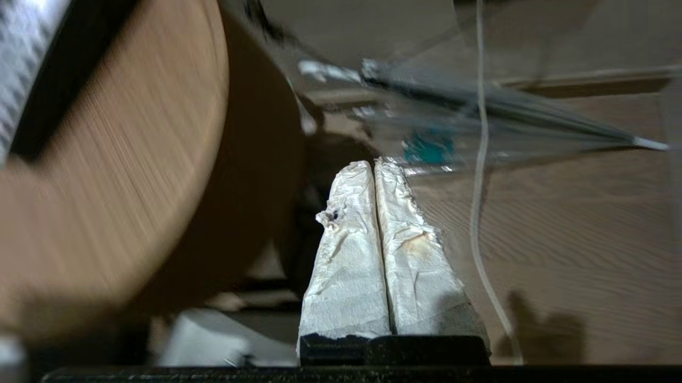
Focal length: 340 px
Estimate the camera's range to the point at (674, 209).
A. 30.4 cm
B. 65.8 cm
B
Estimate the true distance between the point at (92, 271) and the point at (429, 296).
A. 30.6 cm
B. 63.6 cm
A
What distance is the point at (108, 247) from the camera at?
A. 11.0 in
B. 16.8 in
A
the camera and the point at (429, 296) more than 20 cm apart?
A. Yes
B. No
B
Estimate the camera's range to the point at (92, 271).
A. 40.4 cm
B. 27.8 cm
B
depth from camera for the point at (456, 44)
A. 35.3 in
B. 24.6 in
B
